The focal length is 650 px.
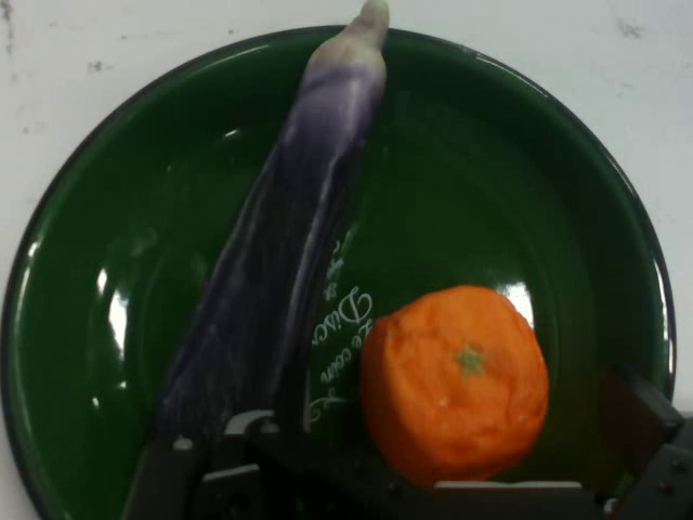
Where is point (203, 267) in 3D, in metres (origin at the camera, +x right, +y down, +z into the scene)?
(-0.055, 0.003, 0.252)

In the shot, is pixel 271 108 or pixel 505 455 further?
pixel 271 108

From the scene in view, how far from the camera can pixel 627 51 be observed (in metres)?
0.284

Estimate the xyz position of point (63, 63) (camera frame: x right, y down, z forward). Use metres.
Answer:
(-0.126, -0.087, 0.293)

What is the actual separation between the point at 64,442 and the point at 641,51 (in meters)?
0.273

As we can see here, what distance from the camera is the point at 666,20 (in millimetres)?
289

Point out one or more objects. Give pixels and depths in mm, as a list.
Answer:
- long purple eggplant [287, 239]: 220 mm

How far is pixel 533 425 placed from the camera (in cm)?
19.2

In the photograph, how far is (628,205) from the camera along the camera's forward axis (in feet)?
0.745

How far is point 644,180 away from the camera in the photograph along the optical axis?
0.867ft

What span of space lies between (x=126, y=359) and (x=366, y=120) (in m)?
0.122

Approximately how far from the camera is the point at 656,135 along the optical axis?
270 millimetres

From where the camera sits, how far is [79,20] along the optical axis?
301 millimetres

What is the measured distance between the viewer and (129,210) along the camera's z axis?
249 millimetres

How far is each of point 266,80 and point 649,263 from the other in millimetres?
154

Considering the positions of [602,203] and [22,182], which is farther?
[22,182]

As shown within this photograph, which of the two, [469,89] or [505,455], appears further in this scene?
[469,89]

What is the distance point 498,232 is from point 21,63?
221 mm
